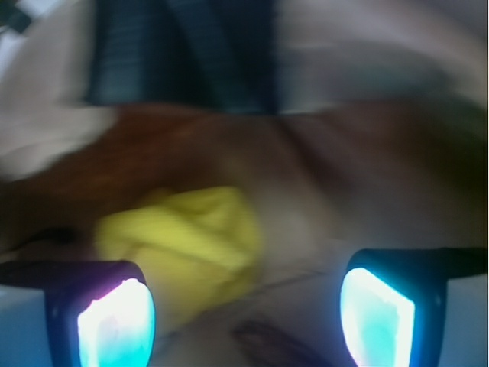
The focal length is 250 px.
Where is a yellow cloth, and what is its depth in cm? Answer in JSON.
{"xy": [190, 237], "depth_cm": 11.7}
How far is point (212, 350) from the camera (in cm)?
13.9
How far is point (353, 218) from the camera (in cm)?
12.7
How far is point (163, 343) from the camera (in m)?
0.147
